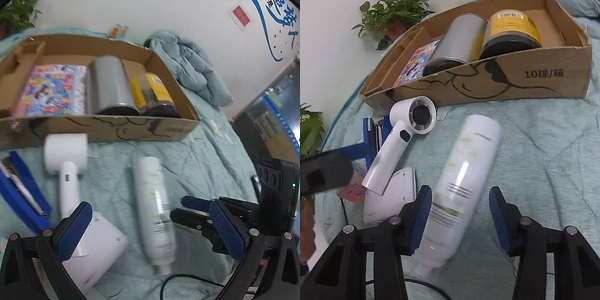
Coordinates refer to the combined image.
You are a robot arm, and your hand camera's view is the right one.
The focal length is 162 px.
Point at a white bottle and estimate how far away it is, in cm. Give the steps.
Position in the image: (463, 174)
Edges: (435, 187), (477, 205)
Apparent size = sqrt((477 - 435)^2 + (205 - 187)^2) = 46 px
Real size ≈ 4.5 cm
Depth = focal length * real size / apparent size = 162 * 4.5 / 46 = 15.8 cm
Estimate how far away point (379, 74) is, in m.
0.38
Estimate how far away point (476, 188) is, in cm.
15.0
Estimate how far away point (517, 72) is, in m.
0.15
